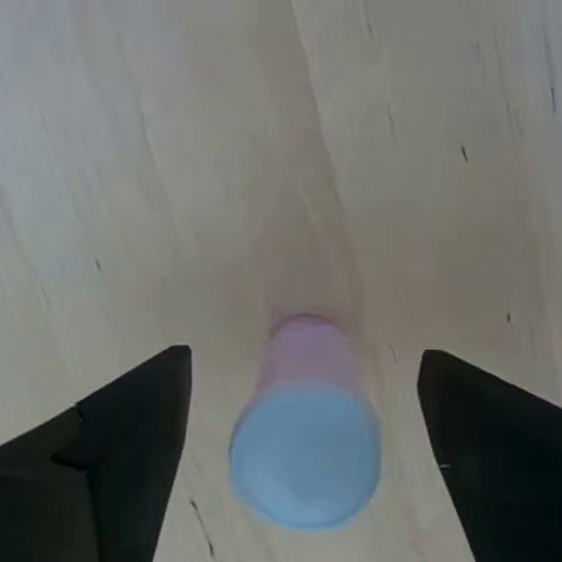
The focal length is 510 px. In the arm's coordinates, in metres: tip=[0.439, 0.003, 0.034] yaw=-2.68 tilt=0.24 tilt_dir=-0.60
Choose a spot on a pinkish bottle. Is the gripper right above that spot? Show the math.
Pinkish bottle: pixel (303, 430)
Going straight down, the gripper lands at: (308, 373)
Offset right in the image ≈ 0.000 m
Offset up in the image ≈ -0.002 m
Image right, in the arm's axes = (cos(yaw), sin(yaw)) = (cos(-2.68), sin(-2.68)) = (-0.895, -0.445)
Image up, in the arm's axes = (-sin(yaw), cos(yaw)) = (0.445, -0.895)
Move = offset right * image right + offset up * image up = 0.000 * (-0.895, -0.445) + (-0.002) * (0.445, -0.895) = (-0.001, 0.002) m
Target = tip + move = (0.439, 0.003) + (-0.001, 0.002) = (0.438, 0.005) m
Length of the move = sqrt((-0.001)^2 + 0.002^2) = 0.002 m
Lined up (within 0.02 m)? 0.002 < 0.02, so yes
